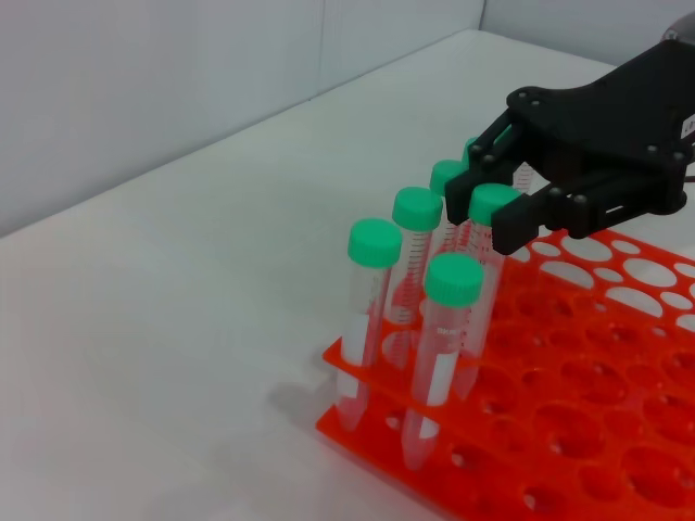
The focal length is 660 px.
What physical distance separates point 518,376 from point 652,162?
104mm

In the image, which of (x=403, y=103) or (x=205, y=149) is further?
(x=403, y=103)

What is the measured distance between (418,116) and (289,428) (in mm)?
421

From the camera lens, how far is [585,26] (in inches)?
34.48

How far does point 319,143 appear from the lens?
1.916ft

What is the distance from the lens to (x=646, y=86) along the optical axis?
0.914 ft

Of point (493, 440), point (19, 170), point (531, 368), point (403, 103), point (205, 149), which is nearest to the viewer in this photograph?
point (493, 440)

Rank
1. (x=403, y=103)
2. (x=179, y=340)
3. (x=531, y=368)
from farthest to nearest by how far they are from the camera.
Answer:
1. (x=403, y=103)
2. (x=179, y=340)
3. (x=531, y=368)

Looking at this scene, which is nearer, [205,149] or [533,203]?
[533,203]

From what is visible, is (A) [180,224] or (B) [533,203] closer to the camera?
(B) [533,203]

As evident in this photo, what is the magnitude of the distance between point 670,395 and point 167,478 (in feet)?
0.752

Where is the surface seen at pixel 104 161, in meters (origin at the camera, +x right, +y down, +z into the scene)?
(-0.170, -0.074, 0.482)

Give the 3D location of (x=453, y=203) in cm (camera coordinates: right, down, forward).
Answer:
(5.1, -2.7, 29.6)

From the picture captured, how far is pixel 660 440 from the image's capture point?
27.4 centimetres

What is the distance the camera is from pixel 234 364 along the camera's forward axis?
353 millimetres

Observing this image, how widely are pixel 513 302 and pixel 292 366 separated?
0.121 m

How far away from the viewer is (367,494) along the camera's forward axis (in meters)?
0.295

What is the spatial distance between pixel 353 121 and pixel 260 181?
15.7 cm

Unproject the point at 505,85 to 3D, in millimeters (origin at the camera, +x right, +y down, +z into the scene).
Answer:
(189, -204, 760)

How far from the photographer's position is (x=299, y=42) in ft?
2.029

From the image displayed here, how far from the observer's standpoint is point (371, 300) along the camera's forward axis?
268 mm

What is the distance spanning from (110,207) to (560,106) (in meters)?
0.312

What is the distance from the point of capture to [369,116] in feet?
2.122
